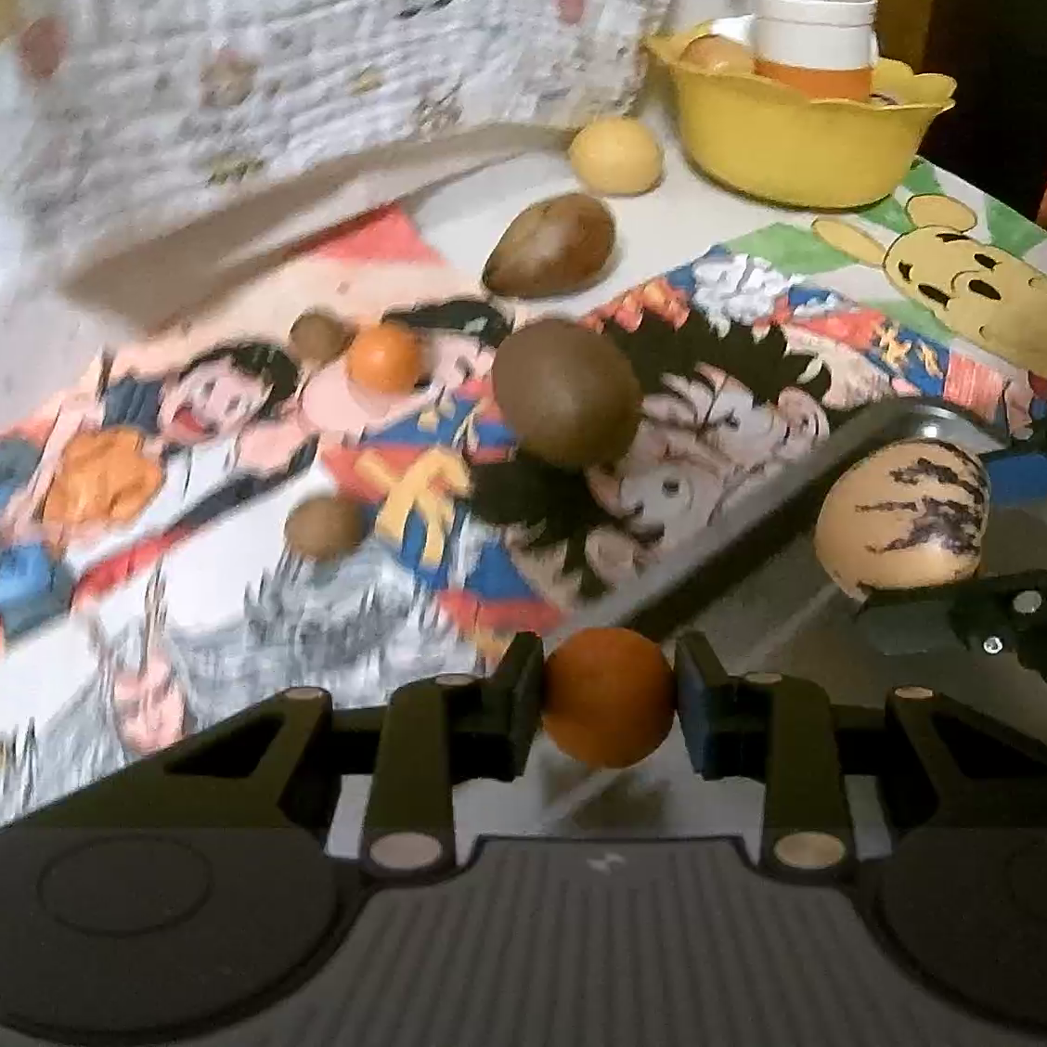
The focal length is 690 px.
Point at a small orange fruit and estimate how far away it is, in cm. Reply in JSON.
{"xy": [607, 697], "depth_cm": 14.3}
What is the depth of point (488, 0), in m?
0.31
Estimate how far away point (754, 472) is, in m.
0.27
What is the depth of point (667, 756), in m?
0.20
